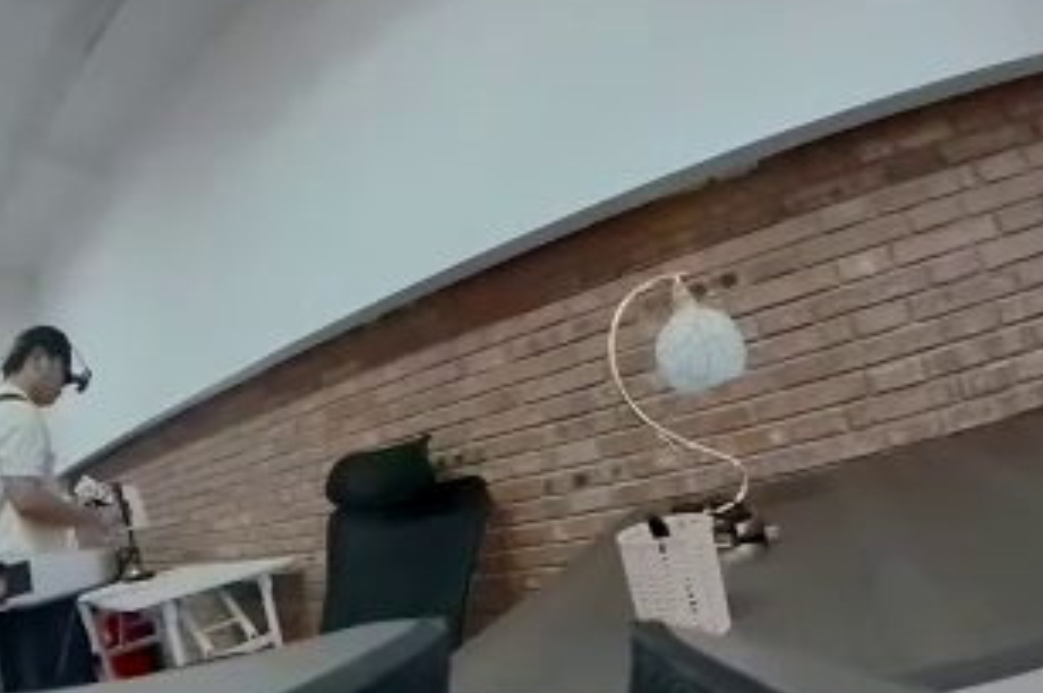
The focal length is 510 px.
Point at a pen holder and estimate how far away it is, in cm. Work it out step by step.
Position in the image: (670, 575)
Edges: (630, 585), (717, 568)
Apparent size = √((717 − 630)² + (585 − 568)²) = 89 px
Actual size ≈ 7.7 cm
Depth = focal length × actual size ÷ apparent size = 510 × 7.7 ÷ 89 = 44.1 cm
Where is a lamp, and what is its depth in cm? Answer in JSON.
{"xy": [701, 344], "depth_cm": 70.6}
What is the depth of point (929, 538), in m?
0.46
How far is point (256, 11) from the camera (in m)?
1.79
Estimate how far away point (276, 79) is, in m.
1.67
